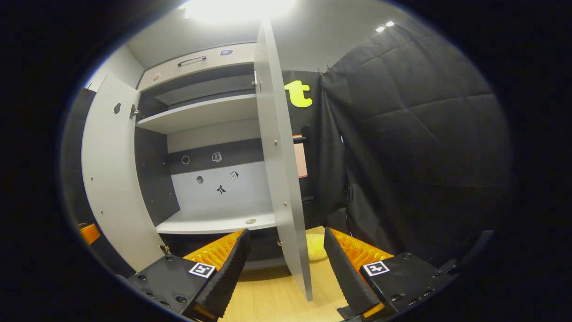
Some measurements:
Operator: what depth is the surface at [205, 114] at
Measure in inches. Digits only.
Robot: 18.2
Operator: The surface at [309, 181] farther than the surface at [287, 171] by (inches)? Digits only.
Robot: 33.5
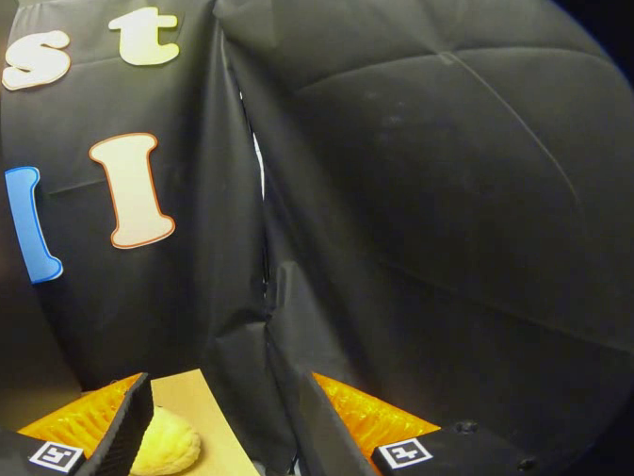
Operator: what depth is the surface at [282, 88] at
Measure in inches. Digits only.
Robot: 23.0
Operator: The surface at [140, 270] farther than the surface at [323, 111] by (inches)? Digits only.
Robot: 5.7
